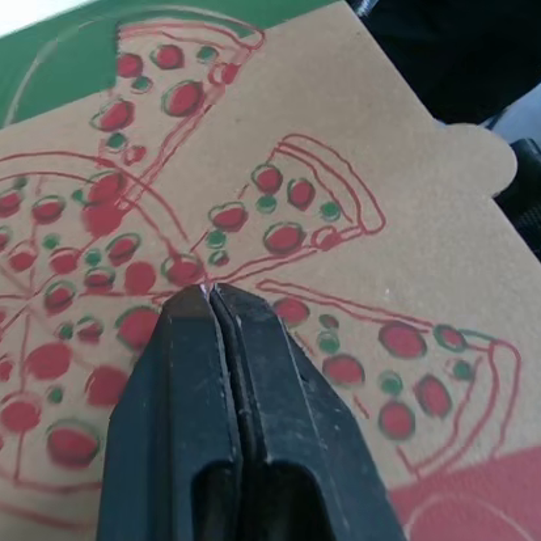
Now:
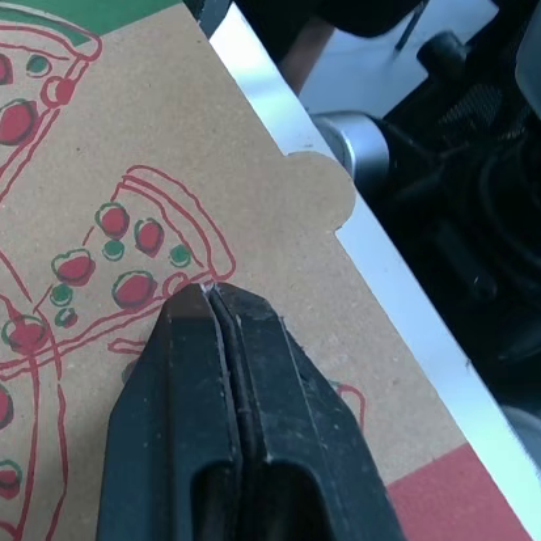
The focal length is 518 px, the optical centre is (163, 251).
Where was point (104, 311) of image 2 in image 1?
[254, 254]
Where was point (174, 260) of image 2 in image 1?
[325, 214]
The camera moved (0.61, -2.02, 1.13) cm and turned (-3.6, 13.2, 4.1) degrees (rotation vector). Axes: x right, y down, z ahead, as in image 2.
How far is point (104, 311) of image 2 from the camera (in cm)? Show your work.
Same point in image 1: (254, 254)
Lens distortion: small
Corrected for the turn = (254, 254) rotated by (3.6, -13.2, -4.1) degrees = (133, 219)
Shift in y = 219 − 311 = -92 px
Pixels from centre = 219 − 251 = -32 px
Depth = (focal length × move down − pixels from centre × move ahead) ÷ shift = (518 × (-2.02) − (-32) × 1.13) ÷ (-92) = (-1046.36 − (-36.16)) ÷ (-92) = -1010.2 ÷ (-92) = 11.0 cm
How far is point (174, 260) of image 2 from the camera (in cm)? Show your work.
Same point in image 1: (325, 214)
Lens distortion: small
Corrected for the turn = (325, 214) rotated by (3.6, -13.2, -4.1) degrees = (197, 176)
Shift in y = 176 − 260 = -84 px
Pixels from centre = 176 − 251 = -75 px
Depth = (focal length × move down − pixels from centre × move ahead) ÷ shift = (518 × (-2.02) − (-75) × 1.13) ÷ (-84) = (-1046.36 − (-84.75)) ÷ (-84) = -961.61 ÷ (-84) = 11.4 cm
